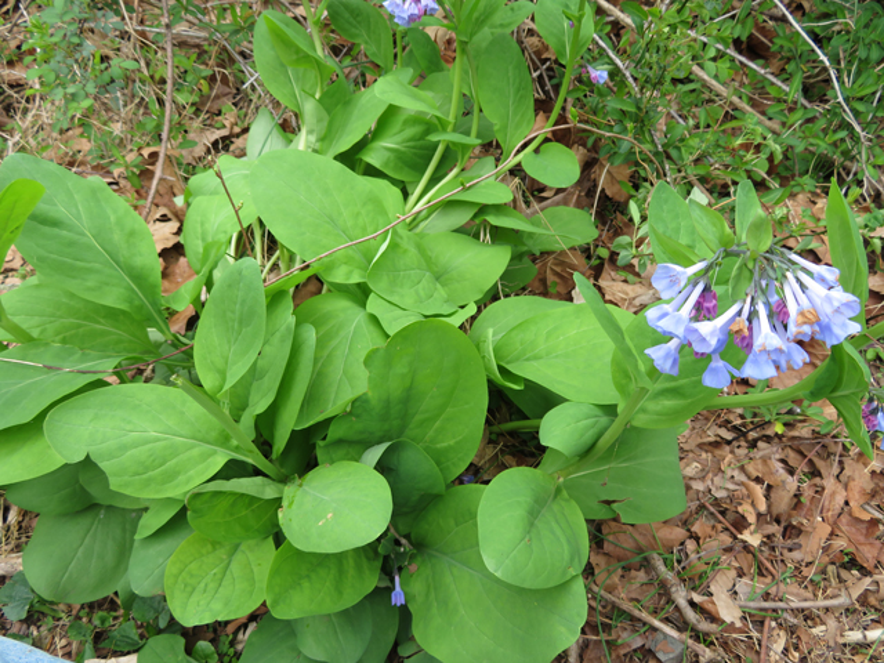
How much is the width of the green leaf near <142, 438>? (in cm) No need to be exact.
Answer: 5
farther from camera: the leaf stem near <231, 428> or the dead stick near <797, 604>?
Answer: dead stick
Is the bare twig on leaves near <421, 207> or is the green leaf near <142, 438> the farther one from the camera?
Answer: bare twig on leaves
